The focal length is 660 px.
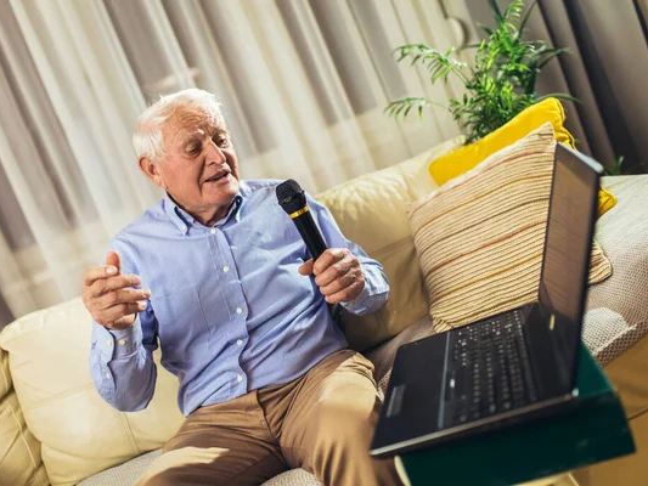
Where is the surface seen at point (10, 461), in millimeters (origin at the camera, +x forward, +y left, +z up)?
(1958, 932, -649)

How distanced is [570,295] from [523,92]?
1734mm

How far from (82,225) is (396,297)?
1.21 m

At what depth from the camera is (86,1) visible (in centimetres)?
238

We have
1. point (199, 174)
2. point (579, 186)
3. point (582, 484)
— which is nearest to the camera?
point (579, 186)

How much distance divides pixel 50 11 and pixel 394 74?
1.28 metres

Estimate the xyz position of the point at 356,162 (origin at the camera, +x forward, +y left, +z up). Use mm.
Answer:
(2548, -125, 310)

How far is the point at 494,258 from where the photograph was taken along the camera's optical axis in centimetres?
167

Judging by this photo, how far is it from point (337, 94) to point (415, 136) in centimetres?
34

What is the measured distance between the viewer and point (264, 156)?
2500 millimetres

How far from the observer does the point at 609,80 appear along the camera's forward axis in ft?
8.05

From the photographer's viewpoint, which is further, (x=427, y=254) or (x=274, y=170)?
(x=274, y=170)

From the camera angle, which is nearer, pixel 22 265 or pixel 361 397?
pixel 361 397

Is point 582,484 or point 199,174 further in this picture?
point 199,174

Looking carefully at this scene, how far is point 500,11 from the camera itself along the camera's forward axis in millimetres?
2529

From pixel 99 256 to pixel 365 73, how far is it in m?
1.21

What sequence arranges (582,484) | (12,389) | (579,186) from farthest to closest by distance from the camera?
1. (12,389)
2. (582,484)
3. (579,186)

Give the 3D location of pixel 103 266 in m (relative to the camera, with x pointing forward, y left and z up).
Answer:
(1.37, 0.46, -0.05)

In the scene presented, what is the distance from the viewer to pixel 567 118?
100 inches

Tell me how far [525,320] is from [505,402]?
367mm

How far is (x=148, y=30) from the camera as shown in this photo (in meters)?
2.40

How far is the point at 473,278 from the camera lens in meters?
1.69

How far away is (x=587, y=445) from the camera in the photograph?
0.88m
